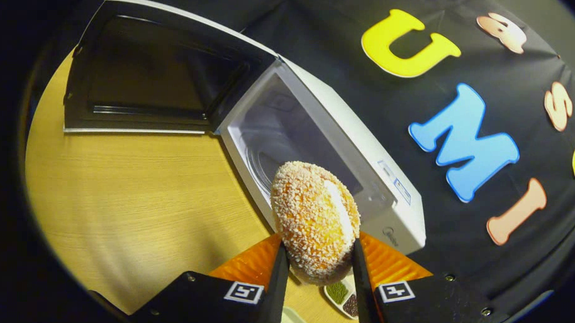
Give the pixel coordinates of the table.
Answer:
(130, 202)

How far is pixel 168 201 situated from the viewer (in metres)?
0.275

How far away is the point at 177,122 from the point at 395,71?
0.633 meters

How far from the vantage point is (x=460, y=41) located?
369mm

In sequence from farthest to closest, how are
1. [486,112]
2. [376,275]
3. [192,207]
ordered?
1. [486,112]
2. [192,207]
3. [376,275]

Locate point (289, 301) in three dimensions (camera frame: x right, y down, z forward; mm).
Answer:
(-11, 283, 276)

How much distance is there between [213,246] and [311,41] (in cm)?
78.1

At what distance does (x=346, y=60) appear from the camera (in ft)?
1.942

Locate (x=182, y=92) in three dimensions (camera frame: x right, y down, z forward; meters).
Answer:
(-0.192, -0.133, 0.303)

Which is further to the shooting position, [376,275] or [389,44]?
[389,44]

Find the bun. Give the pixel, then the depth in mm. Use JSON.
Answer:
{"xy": [316, 221], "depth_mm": 118}

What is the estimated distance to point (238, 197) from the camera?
0.387 meters

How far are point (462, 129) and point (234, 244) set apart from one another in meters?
0.683

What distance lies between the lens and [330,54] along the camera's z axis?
61.3cm

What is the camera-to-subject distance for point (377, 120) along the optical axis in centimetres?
57.3

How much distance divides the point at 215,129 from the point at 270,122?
0.157 metres

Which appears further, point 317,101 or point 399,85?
point 399,85

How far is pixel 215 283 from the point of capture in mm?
73

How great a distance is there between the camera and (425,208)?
0.507 meters
